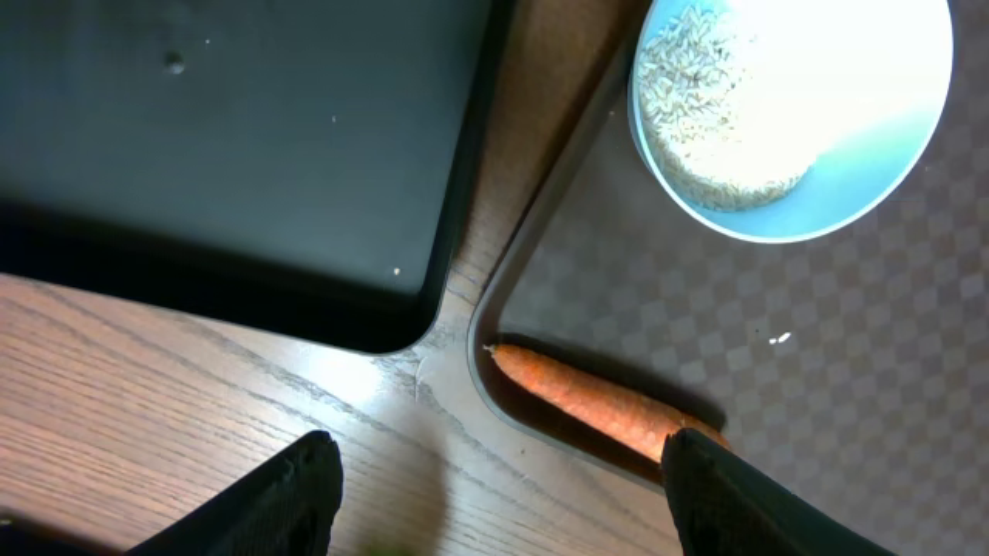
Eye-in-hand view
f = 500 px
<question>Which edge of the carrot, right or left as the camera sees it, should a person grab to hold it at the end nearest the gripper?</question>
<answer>Left.</answer>
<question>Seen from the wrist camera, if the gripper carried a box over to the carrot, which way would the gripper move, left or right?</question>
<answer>Right.</answer>
